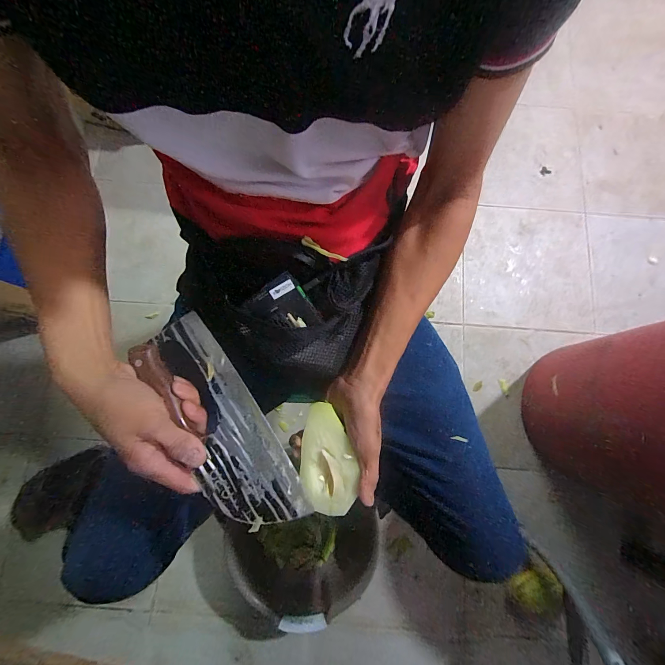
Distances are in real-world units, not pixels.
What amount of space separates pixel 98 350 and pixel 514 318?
98.2 centimetres

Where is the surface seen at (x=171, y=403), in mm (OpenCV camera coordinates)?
(-156, 69, 305)

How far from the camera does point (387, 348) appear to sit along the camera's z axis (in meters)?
0.351

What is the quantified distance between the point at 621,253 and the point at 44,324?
1.381 m

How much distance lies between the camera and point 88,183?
12.66 inches

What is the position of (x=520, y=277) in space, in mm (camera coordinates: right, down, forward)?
(578, -167, 964)

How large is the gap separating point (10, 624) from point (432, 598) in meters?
1.086

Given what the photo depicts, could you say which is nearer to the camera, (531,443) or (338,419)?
(338,419)

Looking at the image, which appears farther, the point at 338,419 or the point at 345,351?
the point at 345,351

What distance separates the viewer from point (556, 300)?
93.6 cm

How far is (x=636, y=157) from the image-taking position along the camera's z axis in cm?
108.9

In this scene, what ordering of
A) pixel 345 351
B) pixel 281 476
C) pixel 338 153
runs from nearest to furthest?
pixel 338 153
pixel 281 476
pixel 345 351

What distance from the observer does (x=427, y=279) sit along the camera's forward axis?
34.7cm

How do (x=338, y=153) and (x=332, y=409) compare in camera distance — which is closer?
(x=338, y=153)

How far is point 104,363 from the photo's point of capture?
0.284 meters

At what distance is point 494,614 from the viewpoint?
75.8 cm

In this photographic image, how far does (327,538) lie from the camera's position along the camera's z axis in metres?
0.839

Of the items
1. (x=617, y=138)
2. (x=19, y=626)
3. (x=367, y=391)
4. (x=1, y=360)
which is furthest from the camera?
(x=617, y=138)

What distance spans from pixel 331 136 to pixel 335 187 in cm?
4.4

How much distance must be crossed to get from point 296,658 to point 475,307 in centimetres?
103.0

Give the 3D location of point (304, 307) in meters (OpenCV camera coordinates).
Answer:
(-0.029, -0.026, 0.321)

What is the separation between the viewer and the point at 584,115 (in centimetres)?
107.6

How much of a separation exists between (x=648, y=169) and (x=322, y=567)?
1.634 m
